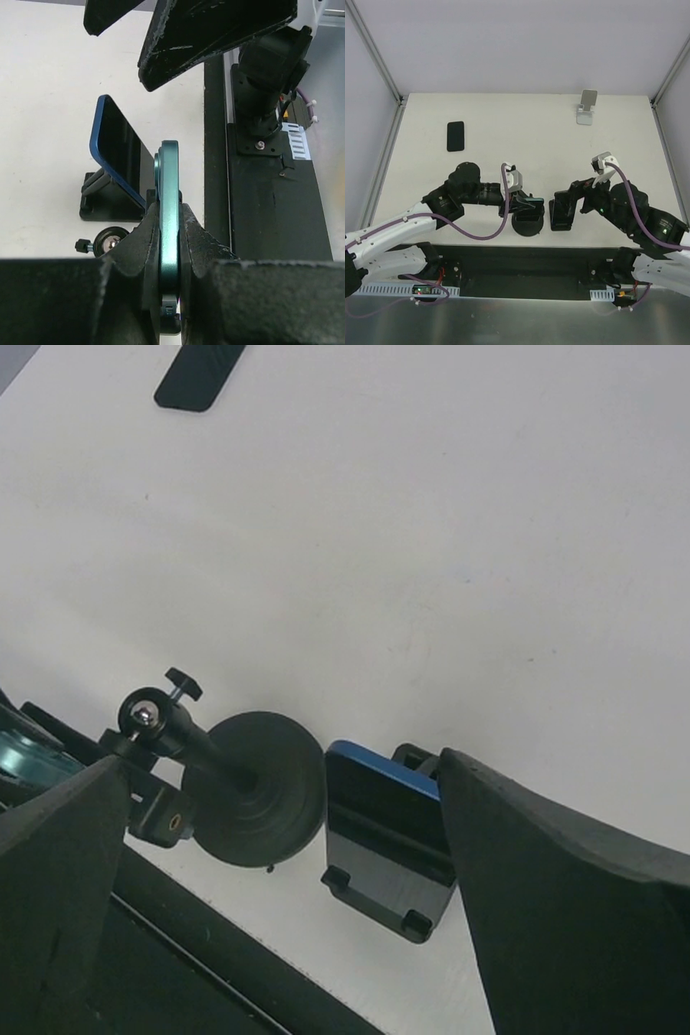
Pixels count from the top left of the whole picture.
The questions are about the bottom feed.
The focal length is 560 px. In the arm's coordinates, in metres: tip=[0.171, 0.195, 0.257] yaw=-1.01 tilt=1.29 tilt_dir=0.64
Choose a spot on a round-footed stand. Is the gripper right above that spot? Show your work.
Round-footed stand: pixel (258, 793)
Spot straight below the gripper: (362, 840)
Error right in the image ≈ -0.083 m
Error up in the image ≈ 0.050 m
Image right, in the arm's axes = (cos(yaw), sin(yaw)) = (cos(-1.01), sin(-1.01)) = (0.532, -0.847)
Image up, in the arm's axes = (-sin(yaw), cos(yaw)) = (0.847, 0.532)
Move = error right × image right + error up × image up = -0.083 × (0.532, -0.847) + 0.050 × (0.847, 0.532) = (-0.002, 0.097) m
New position = tip + move = (0.171, 0.195) + (-0.002, 0.097) = (0.169, 0.292) m
Distance to move = √((-0.002)² + 0.097²) = 0.097 m
Lined up (within 0.02 m)? 0.097 ≥ 0.02, so no
